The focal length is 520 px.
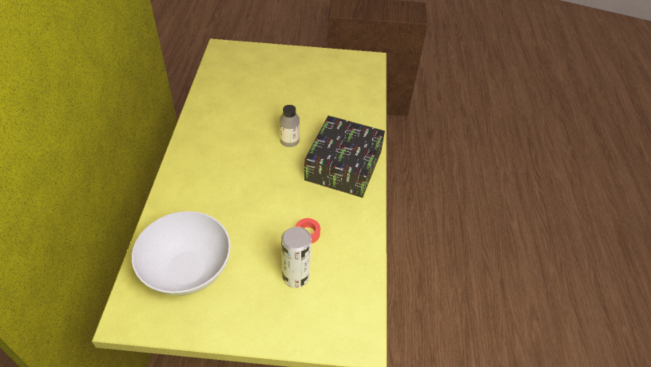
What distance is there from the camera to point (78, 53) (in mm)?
1085

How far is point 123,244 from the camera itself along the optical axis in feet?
4.654

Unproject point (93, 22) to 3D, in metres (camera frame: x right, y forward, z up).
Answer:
(-0.512, 1.135, 0.353)

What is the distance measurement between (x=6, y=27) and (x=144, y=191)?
0.748 metres

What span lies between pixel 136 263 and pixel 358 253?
426 millimetres

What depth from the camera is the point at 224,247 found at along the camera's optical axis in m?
1.003

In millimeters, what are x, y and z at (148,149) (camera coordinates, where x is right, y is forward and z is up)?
(-528, 1541, 102)

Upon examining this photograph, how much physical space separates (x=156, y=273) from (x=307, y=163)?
382 millimetres

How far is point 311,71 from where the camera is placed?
1438 mm

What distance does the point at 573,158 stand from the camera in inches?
96.28

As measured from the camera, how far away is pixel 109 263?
134.1cm

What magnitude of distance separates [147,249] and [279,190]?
12.08 inches

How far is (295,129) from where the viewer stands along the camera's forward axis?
1206 mm

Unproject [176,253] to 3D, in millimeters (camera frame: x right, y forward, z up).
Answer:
(-296, 1029, -139)

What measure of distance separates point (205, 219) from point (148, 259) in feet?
0.429

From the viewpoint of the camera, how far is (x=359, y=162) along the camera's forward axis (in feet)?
3.680

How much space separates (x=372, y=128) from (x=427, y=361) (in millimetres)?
963

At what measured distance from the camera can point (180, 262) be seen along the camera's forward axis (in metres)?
1.017
